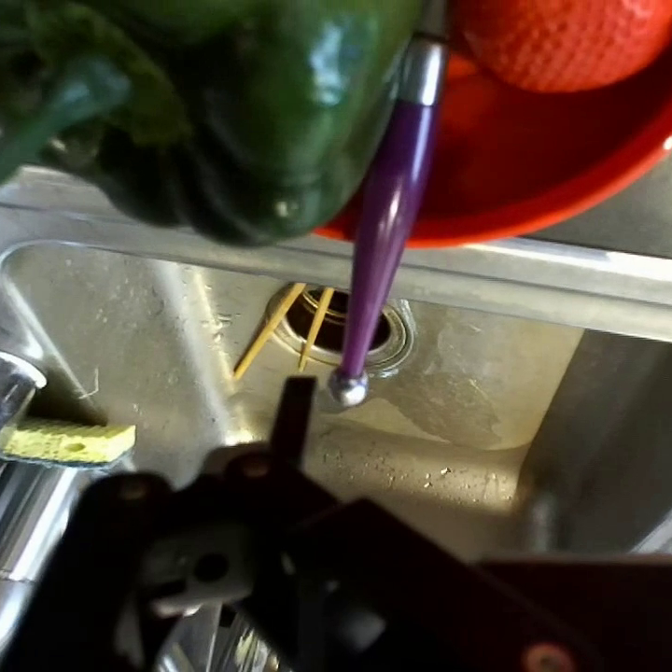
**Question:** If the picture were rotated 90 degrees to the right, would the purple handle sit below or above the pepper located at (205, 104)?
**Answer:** below

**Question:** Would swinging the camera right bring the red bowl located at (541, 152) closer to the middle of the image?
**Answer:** yes

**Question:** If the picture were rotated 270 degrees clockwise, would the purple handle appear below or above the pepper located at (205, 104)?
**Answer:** above

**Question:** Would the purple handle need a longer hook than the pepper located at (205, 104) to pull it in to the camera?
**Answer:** yes

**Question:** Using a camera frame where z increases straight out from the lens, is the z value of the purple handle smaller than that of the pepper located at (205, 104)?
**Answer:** no

